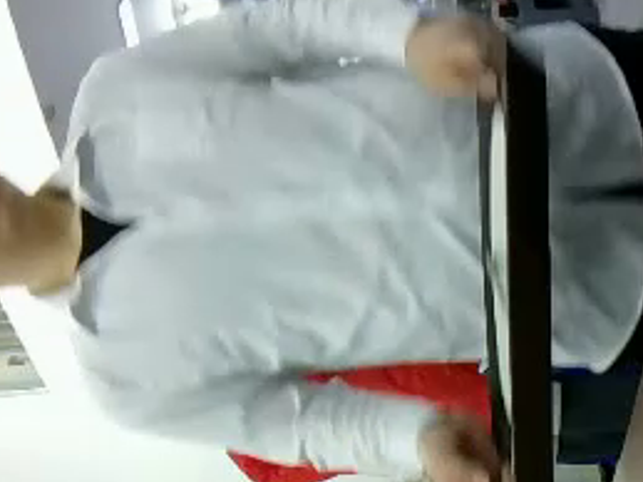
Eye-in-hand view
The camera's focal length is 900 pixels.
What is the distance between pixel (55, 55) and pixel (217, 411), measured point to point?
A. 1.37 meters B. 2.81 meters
B. 2.81 meters
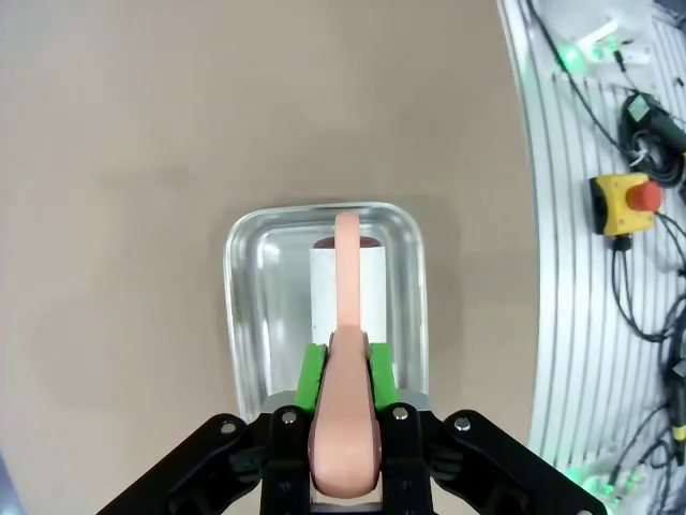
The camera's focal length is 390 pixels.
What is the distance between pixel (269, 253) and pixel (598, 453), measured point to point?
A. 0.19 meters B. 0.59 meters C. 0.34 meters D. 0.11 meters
B. 0.59 meters
